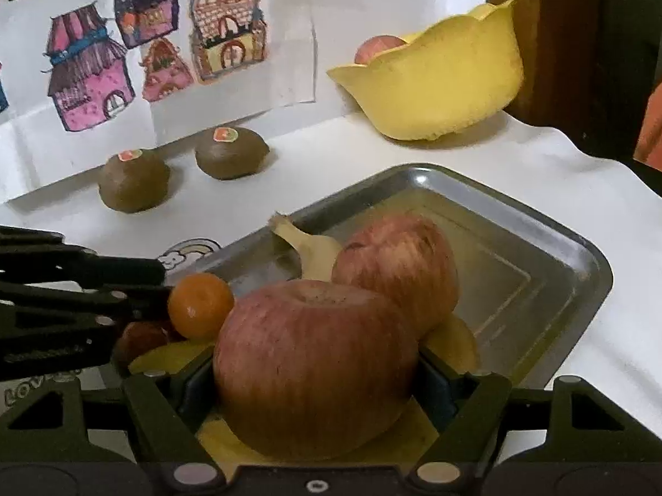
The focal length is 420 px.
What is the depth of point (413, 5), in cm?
45.5
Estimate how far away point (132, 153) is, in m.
0.33
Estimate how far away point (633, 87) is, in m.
0.48
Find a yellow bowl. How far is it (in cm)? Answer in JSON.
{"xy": [456, 73], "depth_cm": 30.4}
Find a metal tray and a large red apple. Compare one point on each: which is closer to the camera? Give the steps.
Metal tray: pixel (536, 283), depth ≈ 24.8 cm
Large red apple: pixel (314, 363), depth ≈ 10.3 cm
Compare the depths: 10.3 < 24.8
Closer to the camera: large red apple
